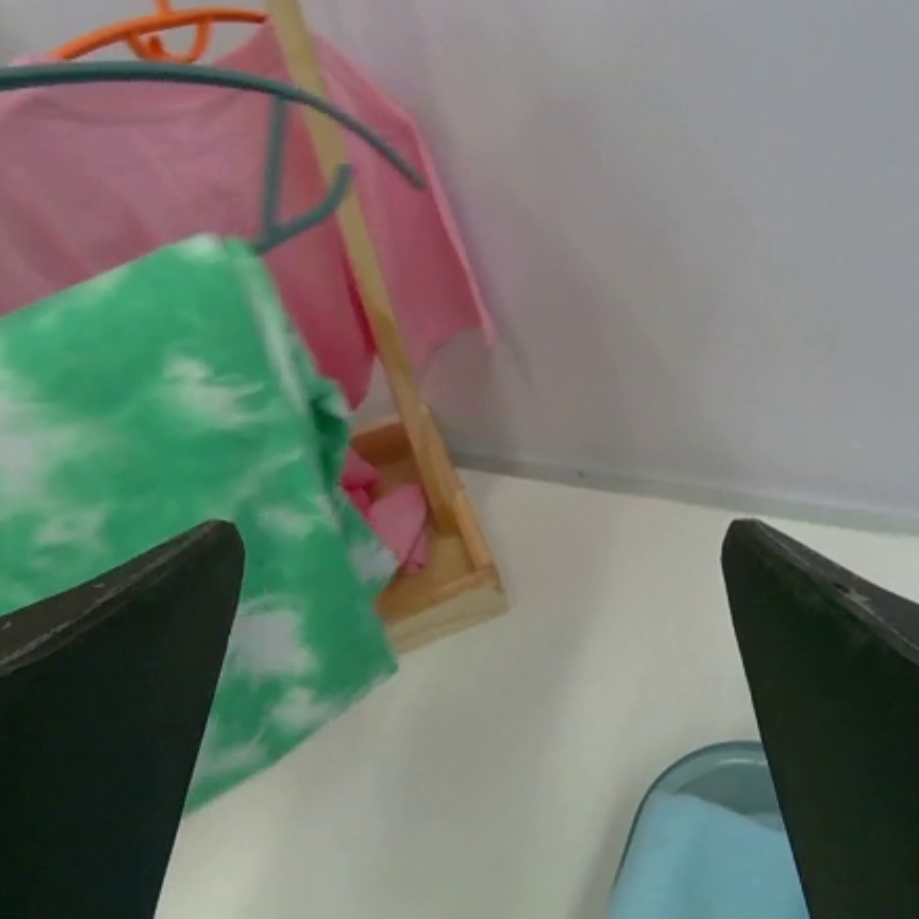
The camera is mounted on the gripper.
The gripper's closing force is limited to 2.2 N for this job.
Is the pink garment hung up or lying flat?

hung up

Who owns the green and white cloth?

I can't tell from the photo who owns it.

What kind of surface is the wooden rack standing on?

It is standing on a plain, pale, smooth surface.

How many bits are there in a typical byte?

eight

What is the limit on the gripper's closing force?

The closing force is limited to 2.2 N.

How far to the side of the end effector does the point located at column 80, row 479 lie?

It comes to 0.15 meters left.

